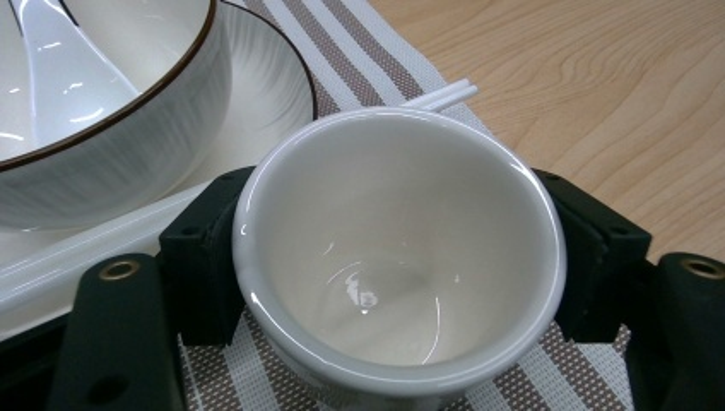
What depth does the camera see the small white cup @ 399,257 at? 12.4 cm
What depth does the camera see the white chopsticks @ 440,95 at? 14.6 cm
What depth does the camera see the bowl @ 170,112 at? 10.1 cm
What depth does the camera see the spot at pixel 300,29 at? 22.6 cm
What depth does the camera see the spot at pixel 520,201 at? 8.8 cm
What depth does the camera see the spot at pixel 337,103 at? 19.4 cm
